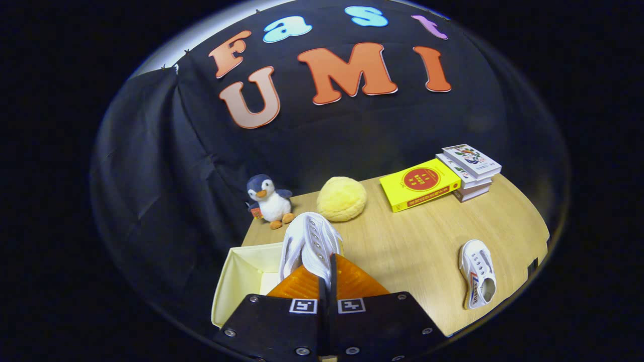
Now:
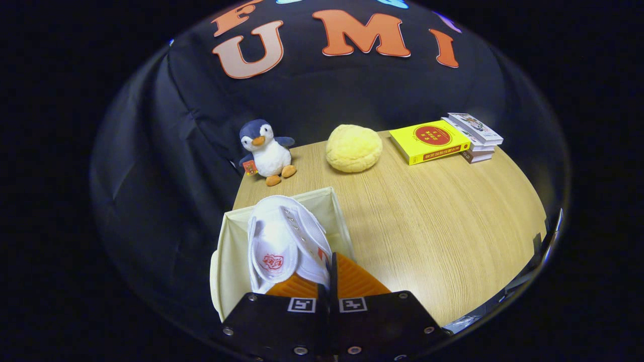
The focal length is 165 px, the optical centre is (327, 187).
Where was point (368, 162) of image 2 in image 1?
[351, 213]
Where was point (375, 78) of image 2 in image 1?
[365, 125]
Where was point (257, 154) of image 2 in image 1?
[261, 203]
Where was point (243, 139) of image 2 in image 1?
[249, 191]
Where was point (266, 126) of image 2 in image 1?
[267, 181]
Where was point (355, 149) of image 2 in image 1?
[338, 203]
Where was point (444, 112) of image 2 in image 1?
[439, 148]
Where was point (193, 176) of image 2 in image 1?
[212, 212]
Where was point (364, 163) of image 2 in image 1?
[346, 214]
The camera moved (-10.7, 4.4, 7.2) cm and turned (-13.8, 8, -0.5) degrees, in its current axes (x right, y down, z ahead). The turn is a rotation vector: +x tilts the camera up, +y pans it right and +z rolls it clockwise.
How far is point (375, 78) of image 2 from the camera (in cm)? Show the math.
In image 1: (365, 125)
Lens distortion: too large to triangulate
Depth ≈ 48.3 cm
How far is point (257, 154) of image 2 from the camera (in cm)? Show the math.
In image 1: (261, 203)
Lens distortion: too large to triangulate
Depth ≈ 45.1 cm
